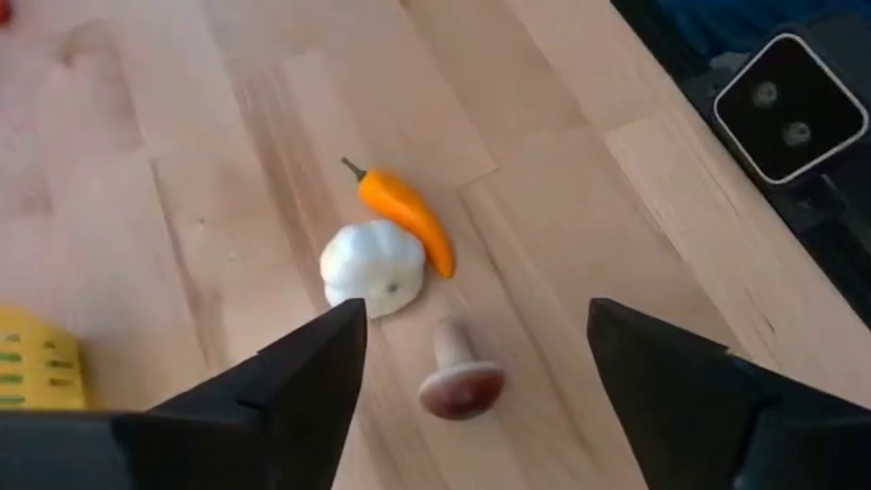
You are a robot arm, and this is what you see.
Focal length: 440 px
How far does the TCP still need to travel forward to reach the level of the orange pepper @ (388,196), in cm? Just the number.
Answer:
7
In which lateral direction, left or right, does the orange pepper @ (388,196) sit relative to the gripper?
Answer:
left
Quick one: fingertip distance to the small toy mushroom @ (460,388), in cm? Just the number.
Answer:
4
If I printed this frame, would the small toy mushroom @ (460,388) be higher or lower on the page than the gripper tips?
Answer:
lower
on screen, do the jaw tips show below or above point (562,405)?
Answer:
above
